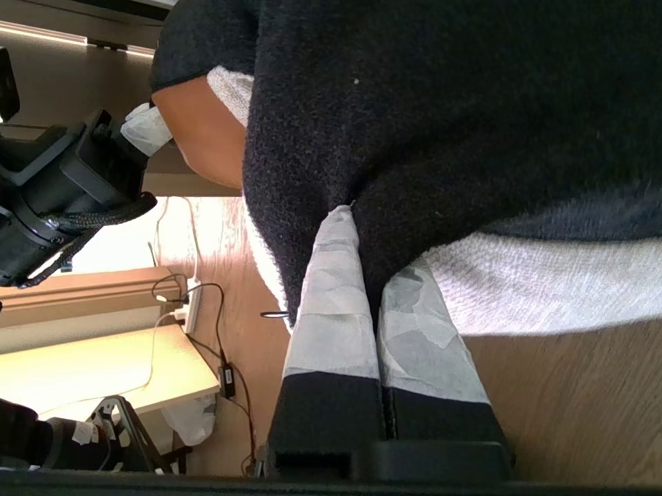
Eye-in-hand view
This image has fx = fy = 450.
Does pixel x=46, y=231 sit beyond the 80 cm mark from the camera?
No
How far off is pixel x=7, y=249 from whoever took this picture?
32.8 cm
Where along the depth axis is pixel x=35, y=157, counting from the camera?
31.2 cm
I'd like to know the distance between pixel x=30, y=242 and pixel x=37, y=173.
5.3 cm
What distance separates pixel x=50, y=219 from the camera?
32.0 cm
